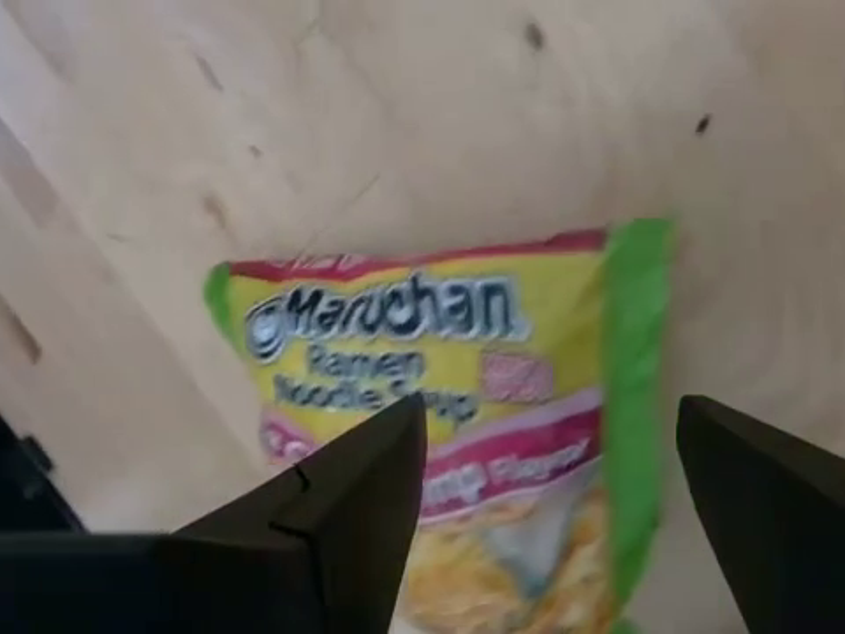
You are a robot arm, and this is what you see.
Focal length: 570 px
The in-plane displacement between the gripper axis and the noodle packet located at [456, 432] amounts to 0.020m left and 0.017m down.
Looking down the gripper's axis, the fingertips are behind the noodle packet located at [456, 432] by 0.023m.
